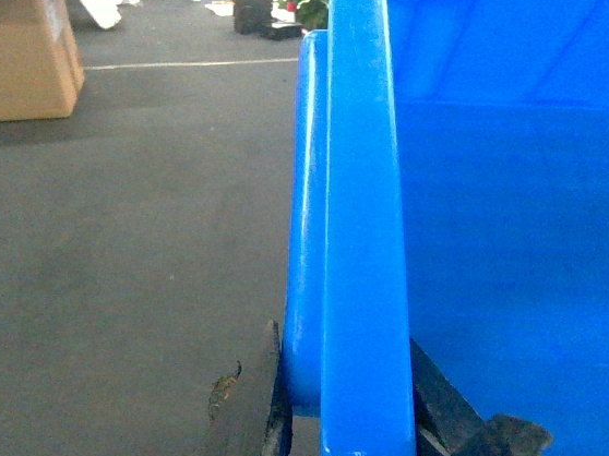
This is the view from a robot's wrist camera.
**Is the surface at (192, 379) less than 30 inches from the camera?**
yes

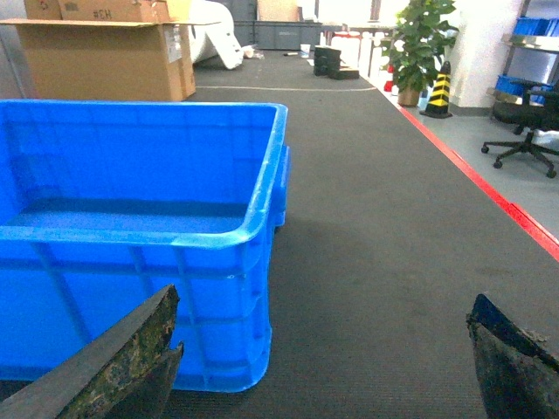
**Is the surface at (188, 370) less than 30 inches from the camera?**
yes

